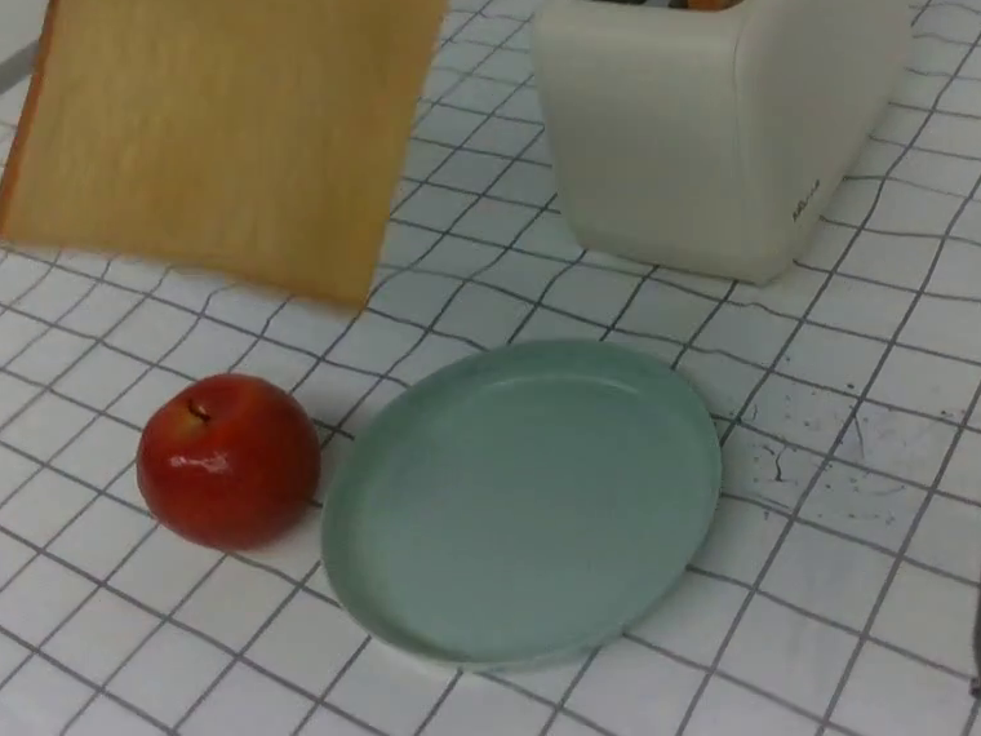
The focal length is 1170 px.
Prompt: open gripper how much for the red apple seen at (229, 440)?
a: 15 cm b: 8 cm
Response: b

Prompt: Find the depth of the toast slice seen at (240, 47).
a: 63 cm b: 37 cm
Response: b

